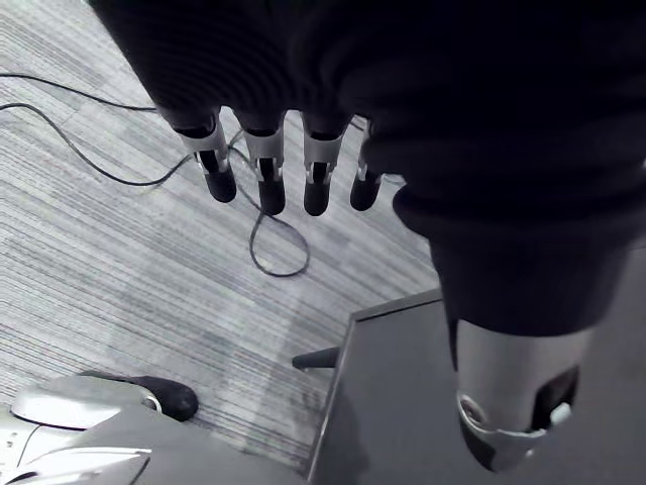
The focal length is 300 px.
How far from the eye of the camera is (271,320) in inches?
24.46

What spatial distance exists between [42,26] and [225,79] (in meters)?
0.804

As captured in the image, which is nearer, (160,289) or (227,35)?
(227,35)

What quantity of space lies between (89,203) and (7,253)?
13.4 cm

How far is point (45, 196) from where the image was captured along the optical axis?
0.506 metres

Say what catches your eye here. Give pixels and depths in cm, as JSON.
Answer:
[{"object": "striped floor", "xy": [121, 273], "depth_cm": 52.8}]

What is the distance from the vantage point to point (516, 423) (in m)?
0.067

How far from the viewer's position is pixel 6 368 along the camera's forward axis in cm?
43.4

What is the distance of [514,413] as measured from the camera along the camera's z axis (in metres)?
0.065

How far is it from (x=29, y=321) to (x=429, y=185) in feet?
2.081

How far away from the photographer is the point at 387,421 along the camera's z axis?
304mm

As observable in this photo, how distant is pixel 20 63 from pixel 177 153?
0.291 meters

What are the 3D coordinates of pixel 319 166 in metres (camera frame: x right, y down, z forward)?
(-0.006, -0.045, 0.163)

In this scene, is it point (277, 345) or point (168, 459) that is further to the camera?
point (277, 345)

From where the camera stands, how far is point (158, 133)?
2.012 ft

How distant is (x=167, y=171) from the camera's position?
1.983 feet

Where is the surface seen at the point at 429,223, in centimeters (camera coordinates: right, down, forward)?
(1.9, -0.5, 5.8)

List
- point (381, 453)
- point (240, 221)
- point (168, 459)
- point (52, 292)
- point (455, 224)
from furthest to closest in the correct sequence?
point (240, 221) > point (52, 292) > point (381, 453) > point (168, 459) > point (455, 224)
